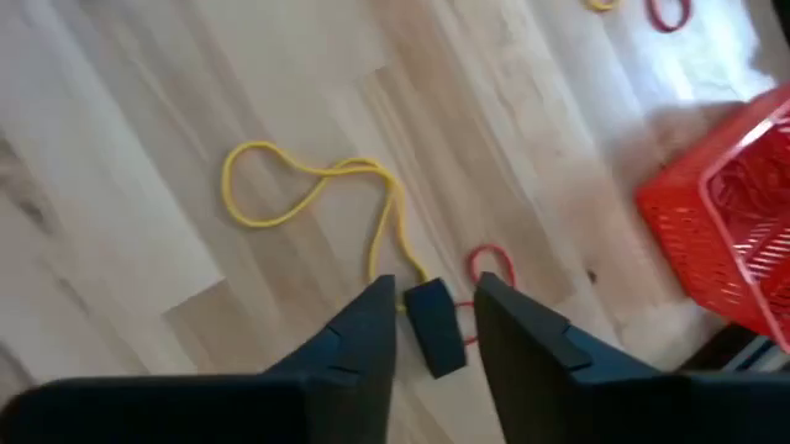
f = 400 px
[request] Guess the length of the black block at (x=428, y=301).
[reply] End to end, the black block at (x=428, y=301) spans about 0.049 m.
[request] Measured side to side, is the black block at (x=428, y=301) larger than 0.038 m?
[reply] No
[request] depth of the red basket at (x=742, y=285)
[reply] In this image, the depth of the red basket at (x=742, y=285) is roughly 0.213 m.
[request] Let me check the distance from the black block at (x=428, y=301) to the red basket at (x=742, y=285).
[reply] The black block at (x=428, y=301) and the red basket at (x=742, y=285) sit about 0.169 m from each other.
